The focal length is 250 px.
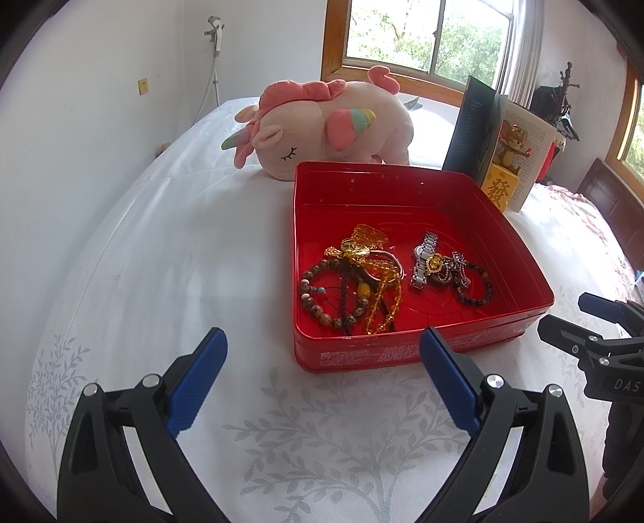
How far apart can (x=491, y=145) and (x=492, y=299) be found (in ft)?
0.74

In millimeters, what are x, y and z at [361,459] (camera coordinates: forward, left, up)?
(139, -28, -144)

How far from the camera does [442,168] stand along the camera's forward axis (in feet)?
1.10

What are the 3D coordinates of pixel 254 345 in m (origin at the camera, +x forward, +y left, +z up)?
(0.199, 0.059, -0.070)

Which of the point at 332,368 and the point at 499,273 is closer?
the point at 332,368

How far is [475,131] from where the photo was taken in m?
0.29

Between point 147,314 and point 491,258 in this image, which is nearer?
point 147,314

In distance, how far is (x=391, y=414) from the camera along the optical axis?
16.4cm

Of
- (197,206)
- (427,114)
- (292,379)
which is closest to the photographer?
(292,379)

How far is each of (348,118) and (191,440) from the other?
402mm

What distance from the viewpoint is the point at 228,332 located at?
205 mm

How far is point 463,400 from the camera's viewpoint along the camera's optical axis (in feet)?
0.21

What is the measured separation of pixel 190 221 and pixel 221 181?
0.343ft

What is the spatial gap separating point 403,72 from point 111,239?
1.94 meters

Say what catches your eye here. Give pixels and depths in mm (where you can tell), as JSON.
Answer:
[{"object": "red tin box", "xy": [402, 185], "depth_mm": 318}, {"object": "wooden headboard", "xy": [612, 197]}, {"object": "yellow block", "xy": [502, 177], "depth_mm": 320}, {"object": "silver watch", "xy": [423, 262], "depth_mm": 263}, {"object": "open book", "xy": [495, 141], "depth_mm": 259}, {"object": "beaded bracelet", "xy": [322, 300]}]

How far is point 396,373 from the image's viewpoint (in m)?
0.19

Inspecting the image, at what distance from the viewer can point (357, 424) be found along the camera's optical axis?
15.9 centimetres

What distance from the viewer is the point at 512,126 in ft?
0.91
